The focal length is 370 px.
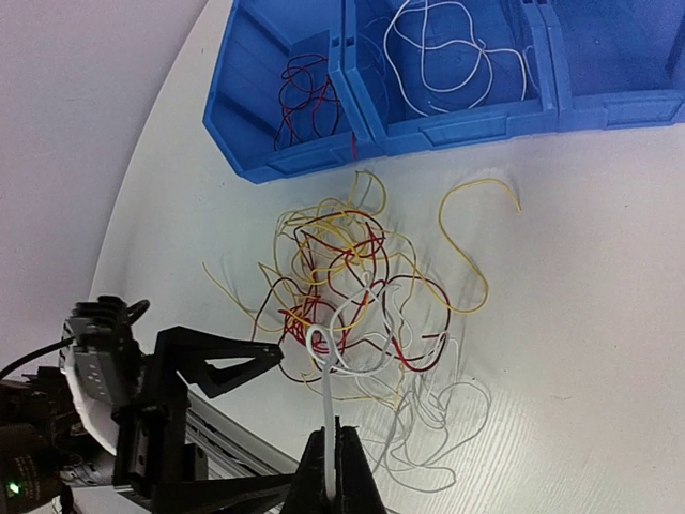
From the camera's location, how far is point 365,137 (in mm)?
295

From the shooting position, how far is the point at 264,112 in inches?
15.57

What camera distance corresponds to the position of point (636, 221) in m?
0.230

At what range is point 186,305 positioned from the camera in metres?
0.445

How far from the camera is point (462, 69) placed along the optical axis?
324mm

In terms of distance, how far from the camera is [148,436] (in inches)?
7.16

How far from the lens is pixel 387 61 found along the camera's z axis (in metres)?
0.320

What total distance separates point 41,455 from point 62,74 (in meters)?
0.596

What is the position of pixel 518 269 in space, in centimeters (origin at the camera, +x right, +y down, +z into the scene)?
(14.9, 0.9, 27.4)

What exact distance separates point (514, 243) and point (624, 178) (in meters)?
0.118

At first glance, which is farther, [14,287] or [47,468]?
[14,287]

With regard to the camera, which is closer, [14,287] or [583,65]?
[583,65]

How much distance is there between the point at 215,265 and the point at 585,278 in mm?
391

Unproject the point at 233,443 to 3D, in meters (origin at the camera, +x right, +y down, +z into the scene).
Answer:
(-0.114, 0.210, 0.369)

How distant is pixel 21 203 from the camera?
0.449 metres

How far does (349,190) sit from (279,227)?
0.289 ft

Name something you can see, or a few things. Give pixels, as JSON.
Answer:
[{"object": "white cable", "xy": [326, 402]}]

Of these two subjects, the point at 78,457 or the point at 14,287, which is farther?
the point at 14,287
